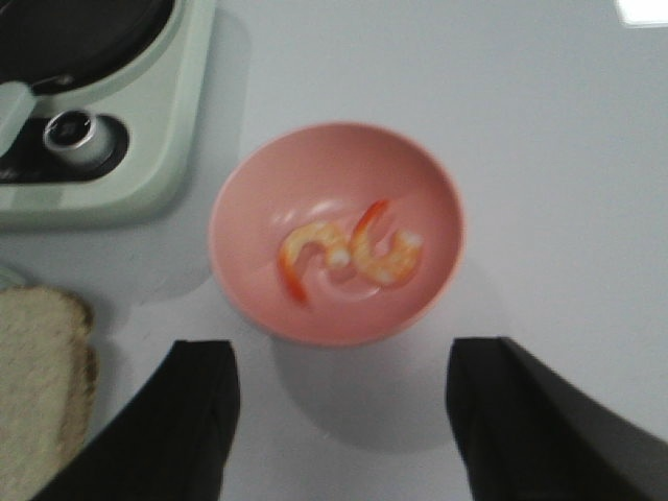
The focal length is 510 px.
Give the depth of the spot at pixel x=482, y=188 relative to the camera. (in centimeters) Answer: It's about 32.8cm away.
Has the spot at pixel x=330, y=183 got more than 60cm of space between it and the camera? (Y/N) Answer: N
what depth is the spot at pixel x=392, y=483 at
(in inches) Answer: The camera is 10.5in from the spot at pixel x=392, y=483.
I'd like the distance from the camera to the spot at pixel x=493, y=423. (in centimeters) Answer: It's about 8.5cm away.
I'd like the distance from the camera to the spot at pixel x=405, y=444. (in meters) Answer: About 0.274m from the camera.
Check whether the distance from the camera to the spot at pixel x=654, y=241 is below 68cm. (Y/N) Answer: Y
